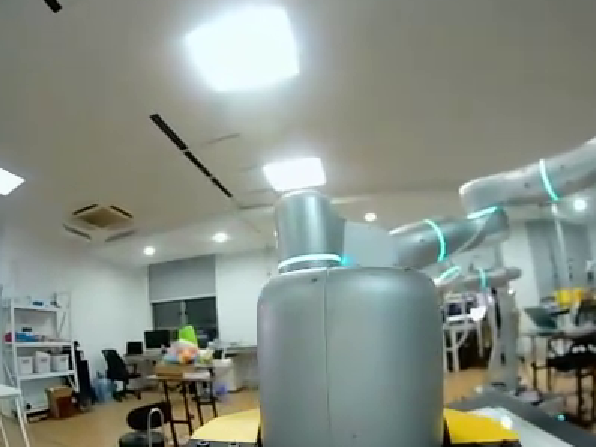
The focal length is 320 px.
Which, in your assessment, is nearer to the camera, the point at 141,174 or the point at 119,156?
the point at 119,156

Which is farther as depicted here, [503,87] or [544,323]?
[503,87]

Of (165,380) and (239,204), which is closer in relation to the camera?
(165,380)

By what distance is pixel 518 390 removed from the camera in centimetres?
158.8

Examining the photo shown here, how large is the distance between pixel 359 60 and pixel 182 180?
7.243ft

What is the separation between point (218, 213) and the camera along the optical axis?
13.951ft

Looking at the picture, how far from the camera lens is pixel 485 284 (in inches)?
67.20

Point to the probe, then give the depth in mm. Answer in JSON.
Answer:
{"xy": [350, 431], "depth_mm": 59}

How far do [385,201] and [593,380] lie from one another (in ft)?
11.011

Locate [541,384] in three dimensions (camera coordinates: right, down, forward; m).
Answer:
(2.211, 1.441, 2.009)

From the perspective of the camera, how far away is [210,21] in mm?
1475

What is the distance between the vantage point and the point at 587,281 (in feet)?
11.185

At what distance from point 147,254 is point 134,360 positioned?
191.2 centimetres

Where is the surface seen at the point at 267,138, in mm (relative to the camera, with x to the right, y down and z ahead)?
(-287, -764, 2797)

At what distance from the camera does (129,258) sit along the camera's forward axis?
5.187 m

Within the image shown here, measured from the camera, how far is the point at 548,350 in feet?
6.302

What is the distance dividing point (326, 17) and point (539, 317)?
254.5cm

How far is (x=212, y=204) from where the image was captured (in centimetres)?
397.4
